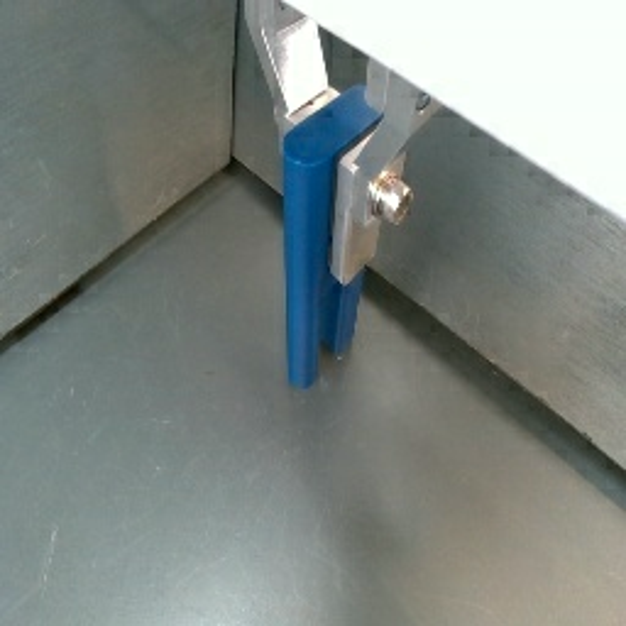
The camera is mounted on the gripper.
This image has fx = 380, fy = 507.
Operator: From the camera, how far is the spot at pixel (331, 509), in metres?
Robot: approx. 0.161 metres
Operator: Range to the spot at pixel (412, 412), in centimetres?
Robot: approx. 18.2 centimetres
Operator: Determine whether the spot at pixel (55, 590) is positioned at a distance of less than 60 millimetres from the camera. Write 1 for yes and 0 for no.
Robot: 0
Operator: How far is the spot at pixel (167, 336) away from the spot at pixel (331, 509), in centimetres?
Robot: approx. 11.0 centimetres
